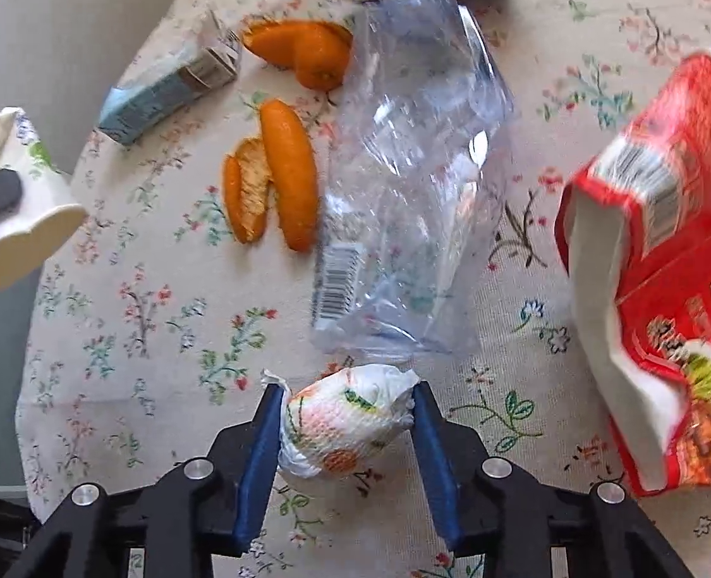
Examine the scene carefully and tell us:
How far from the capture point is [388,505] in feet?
0.431

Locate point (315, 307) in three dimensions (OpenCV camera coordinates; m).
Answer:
(-0.013, 0.006, 0.129)

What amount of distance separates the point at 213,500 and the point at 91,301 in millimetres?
228

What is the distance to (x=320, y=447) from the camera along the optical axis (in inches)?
4.01

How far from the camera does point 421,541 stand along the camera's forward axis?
12.3 centimetres

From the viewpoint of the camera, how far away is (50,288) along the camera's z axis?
26.3 cm

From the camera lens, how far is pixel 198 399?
174mm

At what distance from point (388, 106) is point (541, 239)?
77 mm

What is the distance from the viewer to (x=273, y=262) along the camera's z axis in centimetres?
17.7

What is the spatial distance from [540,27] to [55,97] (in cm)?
54.3

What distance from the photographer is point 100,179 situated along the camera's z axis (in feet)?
0.882

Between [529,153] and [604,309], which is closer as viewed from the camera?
[604,309]

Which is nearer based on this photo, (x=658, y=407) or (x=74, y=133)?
(x=658, y=407)

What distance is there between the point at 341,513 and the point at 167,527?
3.83 inches

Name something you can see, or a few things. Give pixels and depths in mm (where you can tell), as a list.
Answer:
- crumpled printed tissue ball (340, 420): 103 mm
- blue milk carton (166, 88): 219 mm
- red noodle packet (697, 287)
- crushed clear plastic bottle (406, 179)

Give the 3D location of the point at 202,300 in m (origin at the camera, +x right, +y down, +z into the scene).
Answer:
(-0.078, 0.006, 0.188)

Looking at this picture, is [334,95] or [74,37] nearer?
[334,95]

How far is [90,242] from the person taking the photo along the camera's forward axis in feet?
0.820
